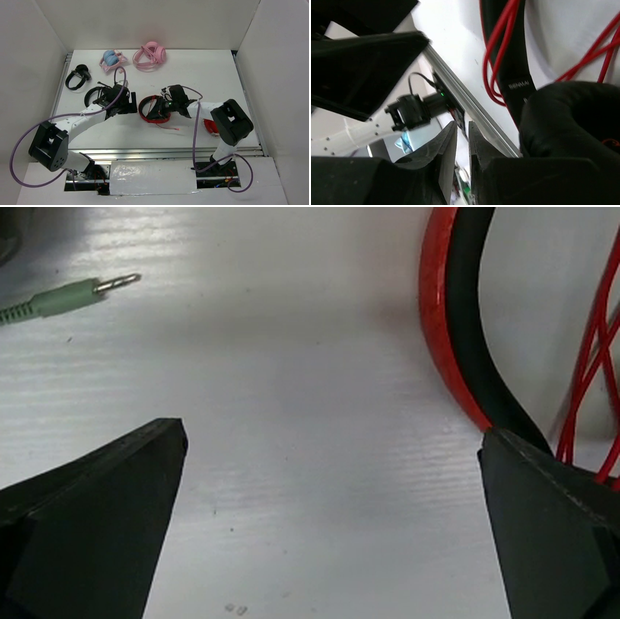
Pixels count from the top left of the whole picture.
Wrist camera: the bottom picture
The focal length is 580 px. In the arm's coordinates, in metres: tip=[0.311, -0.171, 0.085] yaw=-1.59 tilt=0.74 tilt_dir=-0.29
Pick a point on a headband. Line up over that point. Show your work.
Headband: at (457, 296)
Where the gripper would land: (291, 382)
Offset right in the picture: about 0.048 m
Offset up in the picture: about 0.036 m
Picture right, in the arm's axes = (cos(yaw), sin(yaw)) = (cos(-1.59), sin(-1.59)) = (-0.019, -1.000)
Picture up, in the arm's axes = (-sin(yaw), cos(yaw)) = (1.000, -0.019)
Move = offset right * picture right + offset up * picture up = 0.048 * (-0.019, -1.000) + 0.036 * (1.000, -0.019) = (0.035, -0.049) m
New position = tip + move = (0.311, -0.171) + (0.035, -0.049) = (0.346, -0.220) m
Distance to move = sqrt(0.035^2 + (-0.049)^2) = 0.060 m
Lined up before the move (within 0.02 m)? 0.060 >= 0.02, so no
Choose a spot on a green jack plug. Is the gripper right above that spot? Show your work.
Green jack plug: at (68, 296)
Where the gripper would land: (291, 382)
Offset right in the picture: about -0.076 m
Offset up in the picture: about 0.035 m
Picture right, in the arm's axes = (cos(yaw), sin(yaw)) = (cos(-1.59), sin(-1.59)) = (-0.019, -1.000)
Picture up, in the arm's axes = (-sin(yaw), cos(yaw)) = (1.000, -0.019)
Move = offset right * picture right + offset up * picture up = -0.076 * (-0.019, -1.000) + 0.035 * (1.000, -0.019) = (0.036, 0.075) m
New position = tip + move = (0.311, -0.171) + (0.036, 0.075) = (0.347, -0.096) m
Distance to move = sqrt(0.036^2 + 0.075^2) = 0.083 m
Lined up (within 0.02 m)? 0.083 >= 0.02, so no
